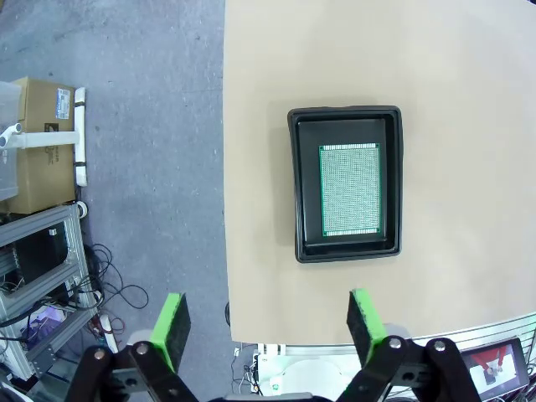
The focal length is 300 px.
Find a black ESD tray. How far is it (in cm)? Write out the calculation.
Position in the image: (315, 127)
Edge pixels: (344, 107), (352, 259)
Size in pixels = sqrt((352 - 344)^2 + (259 - 107)^2) = 152 px
True size: about 18.9 cm
Distance from the camera = focal length * true size / size in pixels = 300 * 18.9 / 152 = 37.3 cm
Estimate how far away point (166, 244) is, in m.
1.376
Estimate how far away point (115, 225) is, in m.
1.375
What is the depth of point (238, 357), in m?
1.501
